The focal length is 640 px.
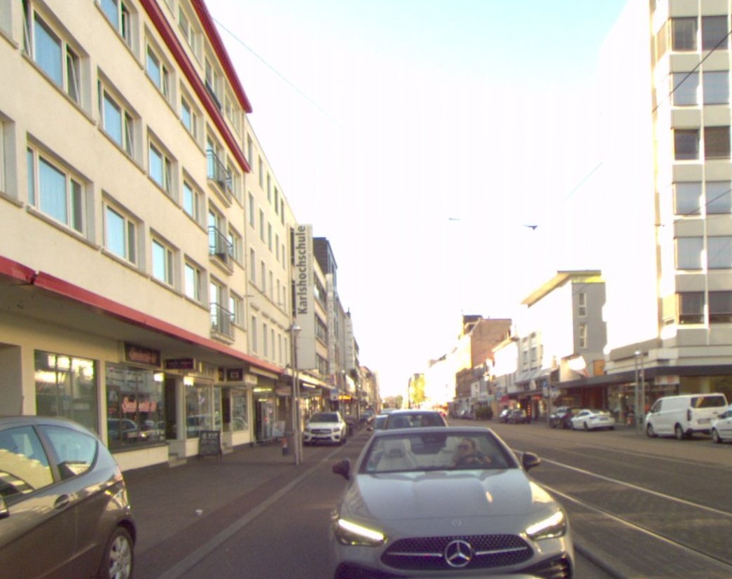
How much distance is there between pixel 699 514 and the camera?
841 centimetres

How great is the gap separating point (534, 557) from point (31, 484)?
11.6 ft

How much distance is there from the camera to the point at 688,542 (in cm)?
660

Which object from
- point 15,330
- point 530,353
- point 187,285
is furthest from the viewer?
point 530,353

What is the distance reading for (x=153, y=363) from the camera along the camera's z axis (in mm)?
17491

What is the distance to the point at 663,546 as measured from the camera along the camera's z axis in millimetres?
6489

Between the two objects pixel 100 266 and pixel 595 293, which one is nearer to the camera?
pixel 100 266

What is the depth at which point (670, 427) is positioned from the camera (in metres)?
27.1

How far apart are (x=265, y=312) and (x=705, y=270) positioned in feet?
83.3

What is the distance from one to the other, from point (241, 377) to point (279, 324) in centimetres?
1393

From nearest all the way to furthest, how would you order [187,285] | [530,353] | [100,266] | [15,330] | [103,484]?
[103,484]
[15,330]
[100,266]
[187,285]
[530,353]

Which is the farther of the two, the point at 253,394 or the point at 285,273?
the point at 285,273

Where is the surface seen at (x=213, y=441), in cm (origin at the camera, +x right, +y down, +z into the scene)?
(-510, 519, 2141)

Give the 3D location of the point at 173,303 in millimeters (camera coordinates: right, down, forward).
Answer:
(-5700, 540, 19958)

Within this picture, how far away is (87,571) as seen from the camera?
15.4 ft

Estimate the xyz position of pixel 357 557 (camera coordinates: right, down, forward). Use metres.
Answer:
(-0.05, 1.91, 4.30)

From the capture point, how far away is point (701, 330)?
3621 centimetres

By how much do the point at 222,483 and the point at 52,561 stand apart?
1131cm

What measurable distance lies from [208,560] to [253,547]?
876 mm

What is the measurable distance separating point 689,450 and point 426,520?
20147 millimetres

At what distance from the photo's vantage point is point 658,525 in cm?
760

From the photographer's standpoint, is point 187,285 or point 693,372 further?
point 693,372

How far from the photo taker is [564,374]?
2371 inches
